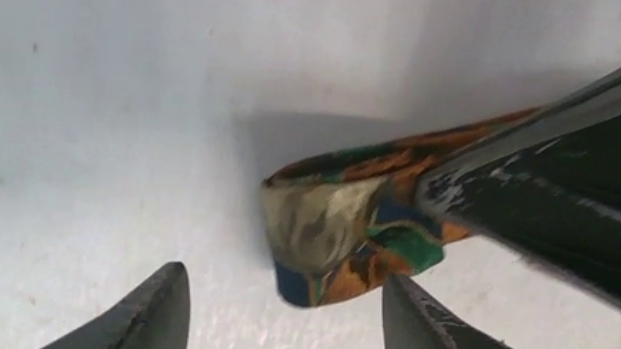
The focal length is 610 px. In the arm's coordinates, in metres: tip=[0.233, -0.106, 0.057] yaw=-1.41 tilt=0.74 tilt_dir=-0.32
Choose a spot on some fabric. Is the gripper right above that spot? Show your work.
Fabric: pixel (350, 233)
Going straight down, the gripper lands at: (218, 231)
Gap right in the picture ≈ 0.036 m
Gap up in the picture ≈ 0.001 m
Picture right, in the arm's axes = (cos(yaw), sin(yaw)) = (cos(-1.41), sin(-1.41)) = (0.160, -0.987)
Picture up, in the arm's axes = (-sin(yaw), cos(yaw)) = (0.987, 0.160)
Move = gap right × picture right + gap up × picture up = 0.036 × (0.160, -0.987) + 0.001 × (0.987, 0.160) = (0.007, -0.035) m
Target = tip + move = (0.233, -0.106) + (0.007, -0.035) = (0.240, -0.141) m
Distance to move = √(0.007² + (-0.035)²) = 0.036 m
Lined up (within 0.02 m)? 0.036 ≥ 0.02, so no
